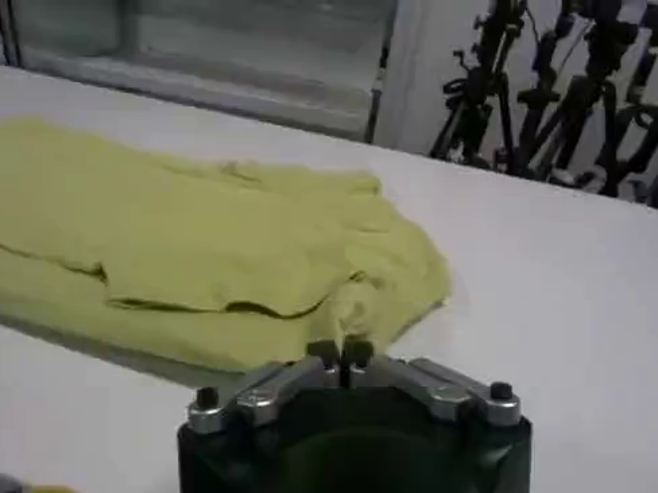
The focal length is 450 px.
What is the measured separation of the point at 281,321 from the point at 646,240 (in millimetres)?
462

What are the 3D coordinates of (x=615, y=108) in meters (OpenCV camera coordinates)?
(0.753, -0.363, 1.170)

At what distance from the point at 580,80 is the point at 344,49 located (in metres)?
0.681

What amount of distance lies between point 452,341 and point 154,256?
0.220 meters

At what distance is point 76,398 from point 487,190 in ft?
1.662

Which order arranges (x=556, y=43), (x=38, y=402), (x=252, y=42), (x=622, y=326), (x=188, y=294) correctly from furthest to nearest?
(x=252, y=42) > (x=556, y=43) > (x=622, y=326) > (x=188, y=294) > (x=38, y=402)

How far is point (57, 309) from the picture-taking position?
0.898ft

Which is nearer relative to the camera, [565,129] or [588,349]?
[588,349]

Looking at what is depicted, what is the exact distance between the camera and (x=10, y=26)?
44.46 inches

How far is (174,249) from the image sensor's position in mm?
336

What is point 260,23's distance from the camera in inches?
56.61

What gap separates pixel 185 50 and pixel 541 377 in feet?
5.208

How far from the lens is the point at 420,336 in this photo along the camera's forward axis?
1.017 feet

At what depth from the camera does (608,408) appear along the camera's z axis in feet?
0.895

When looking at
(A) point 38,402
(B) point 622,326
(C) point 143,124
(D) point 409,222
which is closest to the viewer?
(A) point 38,402

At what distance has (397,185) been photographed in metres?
0.553

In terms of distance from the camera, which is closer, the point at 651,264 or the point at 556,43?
the point at 651,264

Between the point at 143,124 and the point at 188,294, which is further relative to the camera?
the point at 143,124

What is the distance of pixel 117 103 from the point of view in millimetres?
696

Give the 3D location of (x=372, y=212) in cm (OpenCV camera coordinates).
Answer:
(4.4, -3.5, 45.6)

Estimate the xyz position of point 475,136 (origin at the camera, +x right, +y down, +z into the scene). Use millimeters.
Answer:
(358, -268, 1096)

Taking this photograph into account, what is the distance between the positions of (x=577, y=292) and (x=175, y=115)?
59.0 cm

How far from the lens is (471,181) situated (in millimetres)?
600
